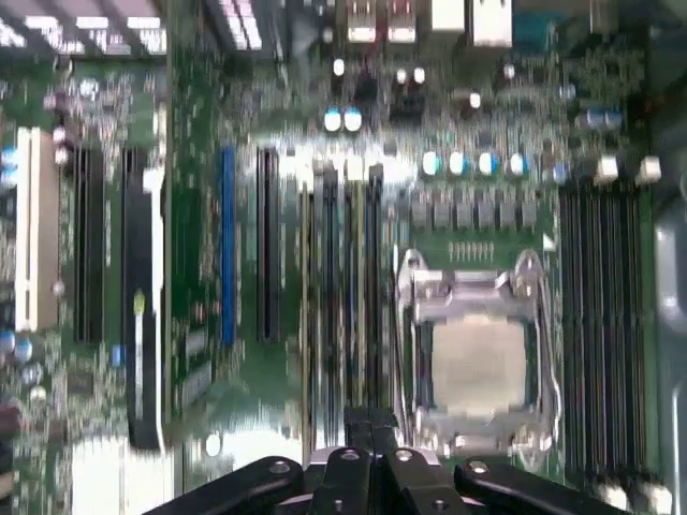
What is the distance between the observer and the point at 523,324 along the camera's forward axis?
0.20 meters

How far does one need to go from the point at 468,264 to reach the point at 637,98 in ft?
0.39

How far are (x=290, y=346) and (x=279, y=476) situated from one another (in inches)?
3.83

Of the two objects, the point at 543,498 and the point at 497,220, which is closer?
the point at 543,498

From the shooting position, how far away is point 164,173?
0.13 meters

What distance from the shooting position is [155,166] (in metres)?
0.20

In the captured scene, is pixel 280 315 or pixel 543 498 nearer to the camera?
pixel 543 498

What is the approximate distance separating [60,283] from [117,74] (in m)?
0.10

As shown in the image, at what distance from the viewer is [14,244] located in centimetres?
19.0

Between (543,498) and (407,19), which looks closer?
(543,498)

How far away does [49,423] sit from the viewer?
0.626 ft

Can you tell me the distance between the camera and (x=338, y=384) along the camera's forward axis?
196 mm

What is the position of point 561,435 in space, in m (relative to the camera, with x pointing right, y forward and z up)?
(0.103, 0.199, -0.082)

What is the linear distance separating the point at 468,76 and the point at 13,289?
0.765 feet

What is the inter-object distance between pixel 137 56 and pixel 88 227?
83mm

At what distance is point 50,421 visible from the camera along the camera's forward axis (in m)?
0.19

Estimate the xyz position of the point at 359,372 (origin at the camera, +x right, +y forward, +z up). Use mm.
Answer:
(7, 196, -51)

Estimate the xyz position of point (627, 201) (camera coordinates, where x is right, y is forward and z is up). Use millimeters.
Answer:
(135, 200, 29)

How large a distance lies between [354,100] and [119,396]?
17.6cm

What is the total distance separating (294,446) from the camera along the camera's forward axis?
195 millimetres

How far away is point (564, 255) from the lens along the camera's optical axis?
203 millimetres
